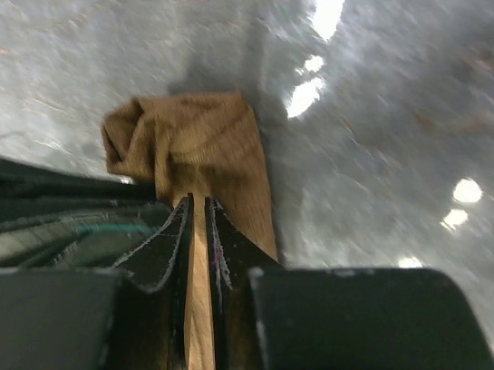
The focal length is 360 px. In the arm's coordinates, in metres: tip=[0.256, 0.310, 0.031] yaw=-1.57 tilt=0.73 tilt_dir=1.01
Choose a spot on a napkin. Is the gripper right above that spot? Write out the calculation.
Napkin: pixel (197, 142)
Spot straight below the gripper: (199, 205)
Error right in the image: about -0.001 m
Error up in the image: about 0.029 m
Image right, in the arm's axes = (cos(yaw), sin(yaw)) = (cos(-1.57), sin(-1.57)) = (0.001, -1.000)
Image up, in the arm's axes = (-sin(yaw), cos(yaw)) = (1.000, 0.001)
Move = error right * image right + error up * image up = -0.001 * (0.001, -1.000) + 0.029 * (1.000, 0.001) = (0.029, 0.001) m
Goal = tip + move = (0.256, 0.310) + (0.029, 0.001) = (0.285, 0.311) m
Distance to move = sqrt(0.029^2 + 0.001^2) = 0.029 m
Lined up (within 0.02 m)? 0.029 >= 0.02, so no
